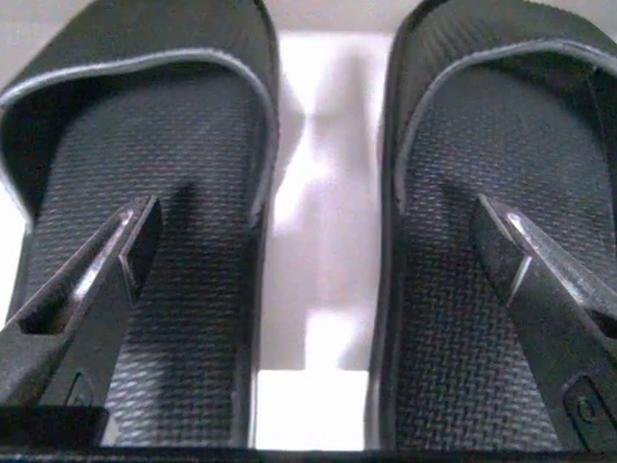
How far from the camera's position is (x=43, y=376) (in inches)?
2.60

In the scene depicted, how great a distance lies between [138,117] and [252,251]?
7.1 centimetres

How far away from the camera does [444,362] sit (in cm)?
13.4

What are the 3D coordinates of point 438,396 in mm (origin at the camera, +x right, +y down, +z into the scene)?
(40, 51, 131)

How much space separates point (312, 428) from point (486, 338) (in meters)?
0.07

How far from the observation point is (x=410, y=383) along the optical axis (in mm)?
132

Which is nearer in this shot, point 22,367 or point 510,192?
point 22,367

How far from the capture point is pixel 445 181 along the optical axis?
15.7cm

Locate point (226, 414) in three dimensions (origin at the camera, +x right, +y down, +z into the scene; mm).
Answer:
(-25, 55, 125)

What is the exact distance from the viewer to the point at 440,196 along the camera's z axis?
0.15 m

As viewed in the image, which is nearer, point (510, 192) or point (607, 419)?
point (607, 419)

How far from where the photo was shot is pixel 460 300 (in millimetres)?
141

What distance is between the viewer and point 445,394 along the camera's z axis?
0.13 m

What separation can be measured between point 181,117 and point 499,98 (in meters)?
0.13

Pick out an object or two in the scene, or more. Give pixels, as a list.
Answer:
- black slippers (158, 193)

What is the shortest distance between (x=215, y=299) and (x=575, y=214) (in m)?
0.13

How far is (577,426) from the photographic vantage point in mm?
82

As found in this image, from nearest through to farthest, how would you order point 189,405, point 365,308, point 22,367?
point 22,367, point 189,405, point 365,308
